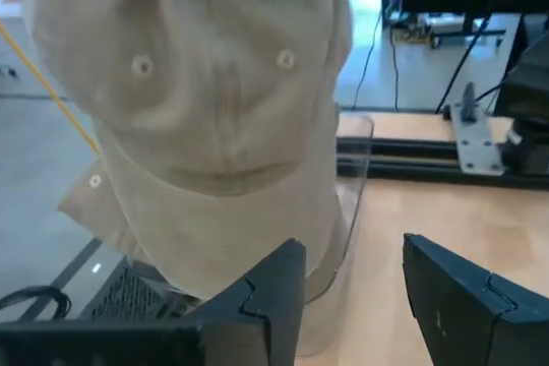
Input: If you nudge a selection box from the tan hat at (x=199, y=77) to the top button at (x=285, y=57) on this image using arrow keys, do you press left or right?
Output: right
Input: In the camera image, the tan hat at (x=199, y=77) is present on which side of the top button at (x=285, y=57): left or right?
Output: left
